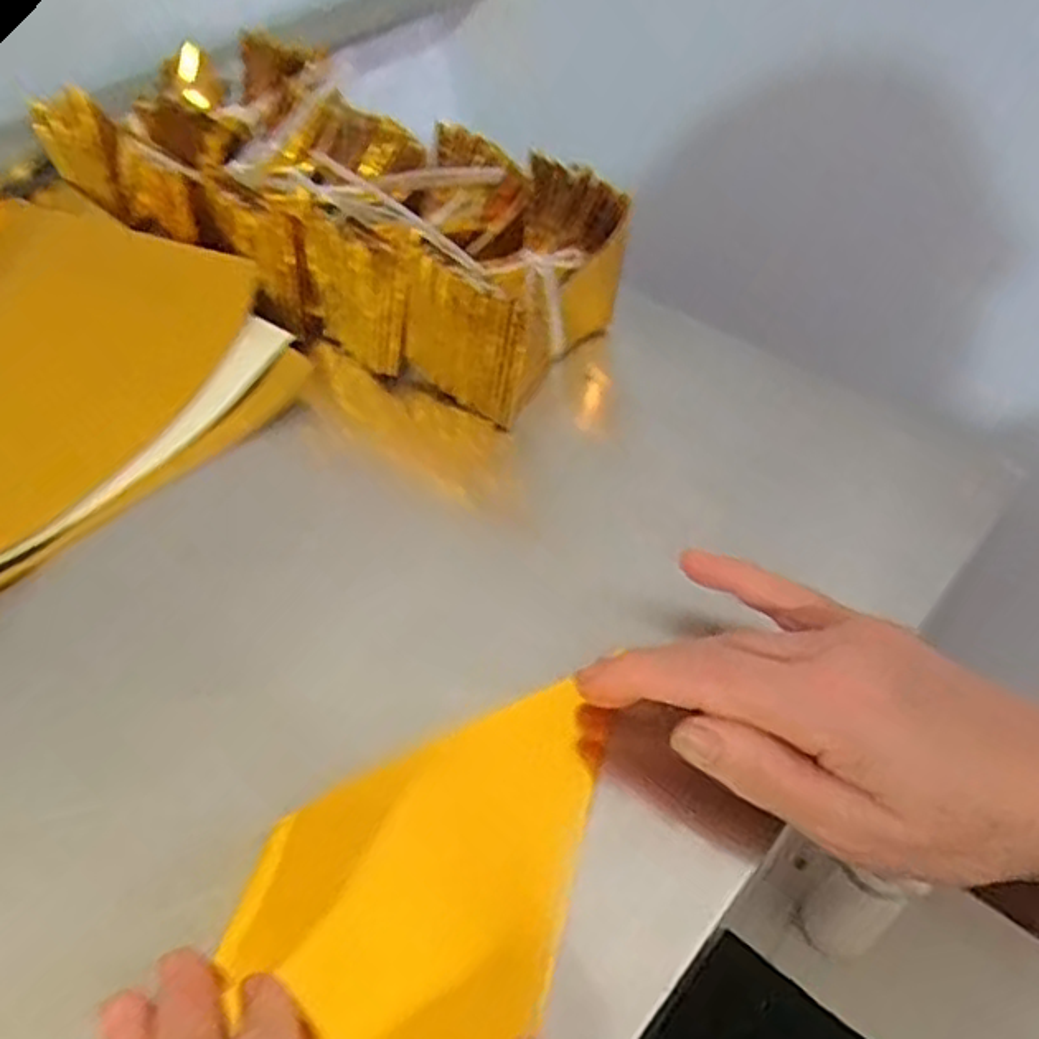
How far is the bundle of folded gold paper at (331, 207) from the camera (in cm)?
49.0
